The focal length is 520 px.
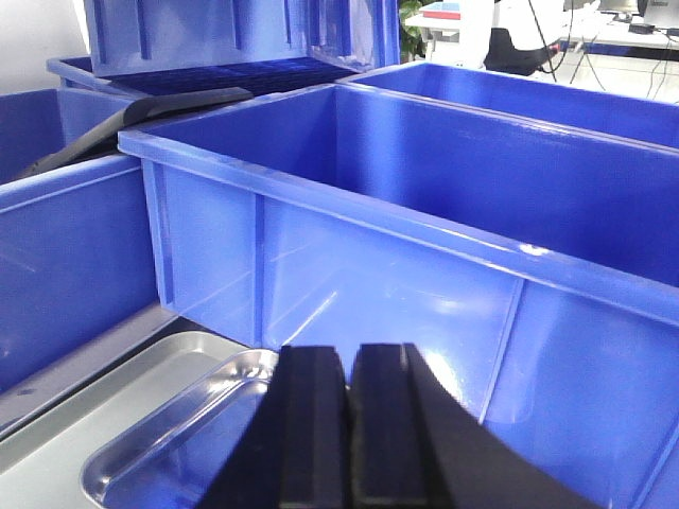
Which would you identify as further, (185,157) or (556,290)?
(185,157)

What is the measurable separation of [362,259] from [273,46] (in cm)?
46.0

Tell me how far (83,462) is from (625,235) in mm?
533

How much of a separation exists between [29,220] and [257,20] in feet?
1.433

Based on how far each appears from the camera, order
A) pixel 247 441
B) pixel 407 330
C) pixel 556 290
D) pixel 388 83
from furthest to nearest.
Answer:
pixel 388 83, pixel 407 330, pixel 556 290, pixel 247 441

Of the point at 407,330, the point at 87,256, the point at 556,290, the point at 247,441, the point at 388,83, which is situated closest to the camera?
the point at 247,441

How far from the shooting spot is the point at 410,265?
33.8cm

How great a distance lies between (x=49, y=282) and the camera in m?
0.421

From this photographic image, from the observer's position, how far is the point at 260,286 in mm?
425

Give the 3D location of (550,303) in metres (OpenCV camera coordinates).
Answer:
(0.117, 0.037, 0.294)

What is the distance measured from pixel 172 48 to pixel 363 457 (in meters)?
0.734

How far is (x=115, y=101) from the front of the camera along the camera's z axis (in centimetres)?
62.1

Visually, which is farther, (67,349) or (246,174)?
(67,349)

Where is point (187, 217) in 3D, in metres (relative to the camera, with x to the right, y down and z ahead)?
(-0.125, -0.015, 0.433)

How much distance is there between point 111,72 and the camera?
677mm

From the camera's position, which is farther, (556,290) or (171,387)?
(171,387)

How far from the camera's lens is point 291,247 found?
0.392 m

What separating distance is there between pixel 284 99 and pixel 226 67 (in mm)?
139

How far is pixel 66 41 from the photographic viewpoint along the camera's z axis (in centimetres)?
86.1

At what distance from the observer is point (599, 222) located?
563 millimetres

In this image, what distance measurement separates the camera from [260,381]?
1.426ft

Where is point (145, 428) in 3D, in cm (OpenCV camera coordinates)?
(-13.0, 13.0, 35.8)

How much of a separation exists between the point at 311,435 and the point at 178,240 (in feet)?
1.265
